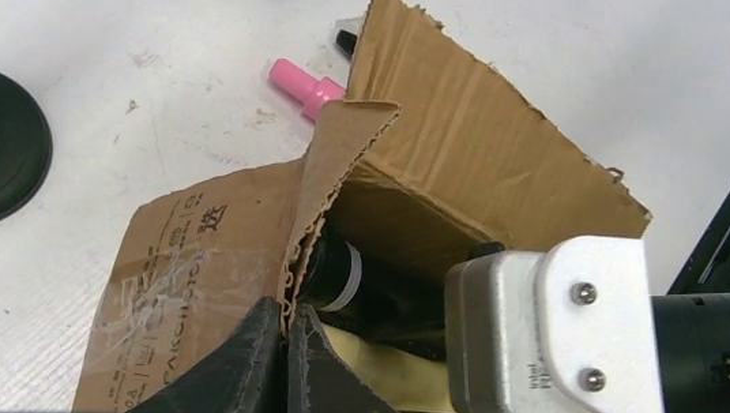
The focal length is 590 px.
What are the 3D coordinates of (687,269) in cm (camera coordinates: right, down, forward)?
(29.0, 5.8, 55.7)

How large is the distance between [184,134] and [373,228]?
207 millimetres

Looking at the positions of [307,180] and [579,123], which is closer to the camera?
[307,180]

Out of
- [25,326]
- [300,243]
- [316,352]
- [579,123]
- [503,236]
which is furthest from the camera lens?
[579,123]

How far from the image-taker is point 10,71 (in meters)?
0.390

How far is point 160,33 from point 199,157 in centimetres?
10.1

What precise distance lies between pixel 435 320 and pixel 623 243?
0.456ft

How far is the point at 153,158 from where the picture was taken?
0.409 meters

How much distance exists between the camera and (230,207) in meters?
0.177

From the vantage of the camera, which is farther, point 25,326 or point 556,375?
point 25,326

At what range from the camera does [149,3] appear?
44.1cm

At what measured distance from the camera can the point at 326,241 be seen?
25.7 centimetres

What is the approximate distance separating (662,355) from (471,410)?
0.085m

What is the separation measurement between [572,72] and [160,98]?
373mm

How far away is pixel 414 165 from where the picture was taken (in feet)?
0.785

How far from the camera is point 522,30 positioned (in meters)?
0.564

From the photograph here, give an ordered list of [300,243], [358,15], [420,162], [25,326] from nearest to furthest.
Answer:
[300,243] < [420,162] < [25,326] < [358,15]

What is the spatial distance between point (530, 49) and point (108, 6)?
36.4 cm

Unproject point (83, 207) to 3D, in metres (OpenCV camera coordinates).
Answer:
(-0.191, 0.001, 0.383)

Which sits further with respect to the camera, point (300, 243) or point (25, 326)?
point (25, 326)

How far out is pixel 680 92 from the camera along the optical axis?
2.019 ft

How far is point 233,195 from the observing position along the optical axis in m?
0.181

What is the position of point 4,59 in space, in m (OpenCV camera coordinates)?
(-0.250, -0.102, 0.391)
